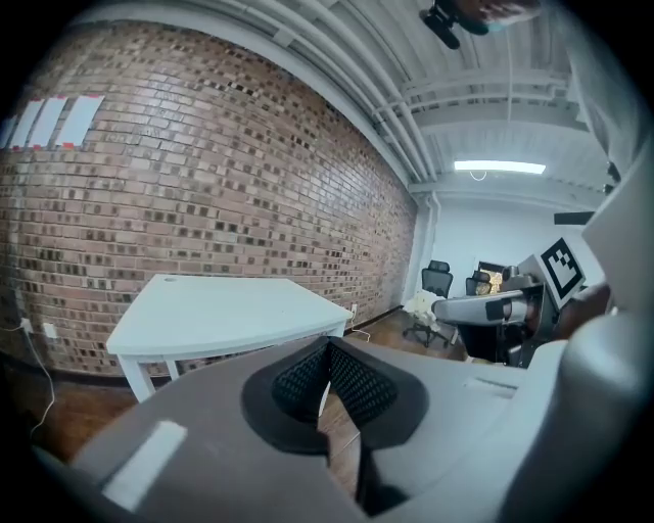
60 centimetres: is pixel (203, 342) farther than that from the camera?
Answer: no
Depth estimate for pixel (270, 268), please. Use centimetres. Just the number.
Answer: 101
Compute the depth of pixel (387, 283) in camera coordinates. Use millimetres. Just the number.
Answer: 2408
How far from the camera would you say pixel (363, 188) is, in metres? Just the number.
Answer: 1.58
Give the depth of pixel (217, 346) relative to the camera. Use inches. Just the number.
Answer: 12
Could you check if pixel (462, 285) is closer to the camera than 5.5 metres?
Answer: yes
